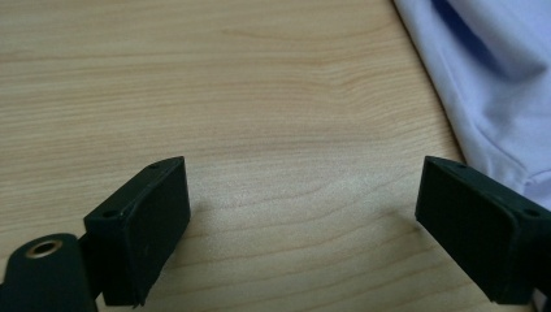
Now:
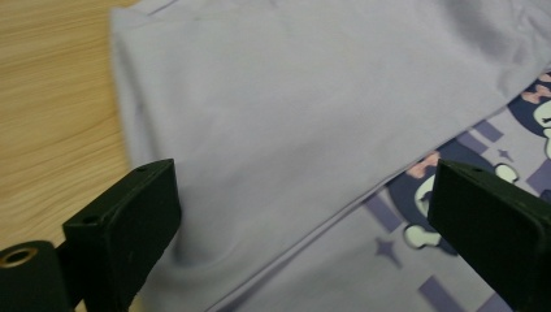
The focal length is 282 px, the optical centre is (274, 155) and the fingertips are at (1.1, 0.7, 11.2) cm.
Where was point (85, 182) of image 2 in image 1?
[380, 68]
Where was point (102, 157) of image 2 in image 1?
[389, 54]
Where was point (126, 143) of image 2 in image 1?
[421, 45]
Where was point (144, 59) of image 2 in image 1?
out of view
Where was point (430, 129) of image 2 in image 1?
out of view
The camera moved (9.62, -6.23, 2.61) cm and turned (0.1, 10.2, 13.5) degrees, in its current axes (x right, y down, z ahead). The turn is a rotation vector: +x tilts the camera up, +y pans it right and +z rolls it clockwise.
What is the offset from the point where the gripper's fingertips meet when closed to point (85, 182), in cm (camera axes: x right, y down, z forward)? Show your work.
Match in image 1: (380, 68)
Lens distortion: small
Corrected for the turn = (380, 68) rotated by (-0.1, -10.2, -13.5) degrees = (304, 57)
Disparity in x = 304 − 85 = 219 px
Pixels from centre = 304 − 274 = 30 px
Depth = (focal length × move right − pixels from centre × move ahead) ÷ disparity = (282 × 9.62 − 30 × 2.61) ÷ 219 = (2712.84 − 78.3) ÷ 219 = 2634.54 ÷ 219 = 12.0 cm
Right of the camera = (x − centre x) × depth ÷ focal length = (85 − 274) × 12.0 ÷ 282 = -8.0 cm
Down from the camera = (y − centre y) × depth ÷ focal length = (182 − 155) × 12.0 ÷ 282 = 1.1 cm
From the fingertips = (right, down, depth) − fingertips = (-8.0, 1.1, 12.0) − (1.1, 0.7, 11.2) = (-9.1, 0.4, 0.8) cm
If I closed now, would that point be between the fingertips? no
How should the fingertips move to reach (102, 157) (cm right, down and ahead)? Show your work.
Match in image 1: (389, 54)
Lens distortion: small
Corrected for the turn = (389, 54) rotated by (-0.1, -10.2, -13.5) degrees = (309, 42)
Disparity in x = 309 − 102 = 207 px
Pixels from centre = 309 − 274 = 35 px
Depth = (focal length × move right − pixels from centre × move ahead) ÷ disparity = (282 × 9.62 − 35 × 2.61) ÷ 207 = (2712.84 − 91.35) ÷ 207 = 2621.49 ÷ 207 = 12.7 cm
Right of the camera = (x − centre x) × depth ÷ focal length = (102 − 274) × 12.7 ÷ 282 = -7.7 cm
Down from the camera = (y − centre y) × depth ÷ focal length = (157 − 155) × 12.7 ÷ 282 = 0.1 cm
From the fingertips = (right, down, depth) − fingertips = (-7.7, 0.1, 12.7) − (1.1, 0.7, 11.2) = (-8.8, -0.6, 1.5) cm
If I closed now, would that point be between the fingertips? no
